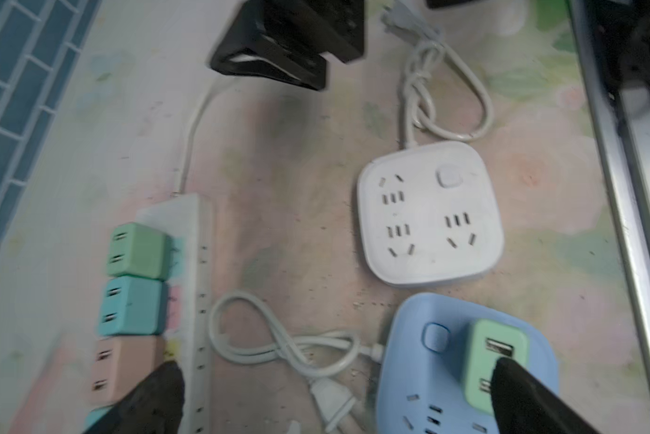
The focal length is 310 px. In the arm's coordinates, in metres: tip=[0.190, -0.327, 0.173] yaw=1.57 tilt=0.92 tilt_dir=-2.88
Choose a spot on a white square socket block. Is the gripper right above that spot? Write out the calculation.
White square socket block: at (429, 214)
Where the gripper would land: (396, 353)
Error right in the image ≈ 0.033 m
Error up in the image ≈ 0.087 m
Image right, in the arm's axes = (cos(yaw), sin(yaw)) = (cos(1.57), sin(1.57)) = (0.001, 1.000)
Image up, in the arm's axes = (-sin(yaw), cos(yaw)) = (-1.000, 0.001)
Move = error right * image right + error up * image up = 0.033 * (0.001, 1.000) + 0.087 * (-1.000, 0.001) = (-0.087, 0.033) m
Target = tip + move = (0.190, -0.327) + (-0.087, 0.033) = (0.103, -0.294) m
Distance to move = sqrt((-0.087)^2 + 0.033^2) = 0.093 m
Lined up (within 0.02 m)? 0.093 >= 0.02, so no
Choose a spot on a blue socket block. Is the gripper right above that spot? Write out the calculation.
Blue socket block: at (412, 374)
Where the gripper would land: (396, 353)
Error right in the image ≈ 0.009 m
Error up in the image ≈ -0.011 m
Image right, in the arm's axes = (cos(yaw), sin(yaw)) = (cos(1.57), sin(1.57)) = (0.001, 1.000)
Image up, in the arm's axes = (-sin(yaw), cos(yaw)) = (-1.000, 0.001)
Move = error right * image right + error up * image up = 0.009 * (0.001, 1.000) + (-0.011) * (-1.000, 0.001) = (0.011, 0.009) m
Target = tip + move = (0.190, -0.327) + (0.011, 0.009) = (0.201, -0.318) m
Distance to move = sqrt(0.011^2 + 0.009^2) = 0.014 m
Lined up (within 0.02 m)? 0.014 < 0.02, so yes
